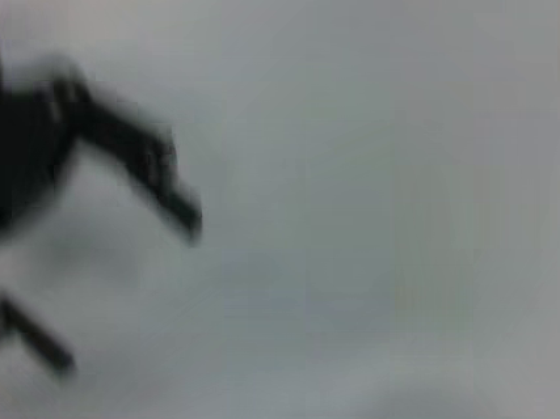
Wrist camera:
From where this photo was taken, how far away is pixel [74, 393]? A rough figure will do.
Estimated at 358 millimeters.
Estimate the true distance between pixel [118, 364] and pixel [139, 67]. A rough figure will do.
It's about 163 millimeters.
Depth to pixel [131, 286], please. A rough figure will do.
Pixel [131, 286] sits about 380 millimeters away.
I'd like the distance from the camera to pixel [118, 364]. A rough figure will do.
Depth: 363 millimeters.
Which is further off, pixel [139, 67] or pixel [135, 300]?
Pixel [139, 67].
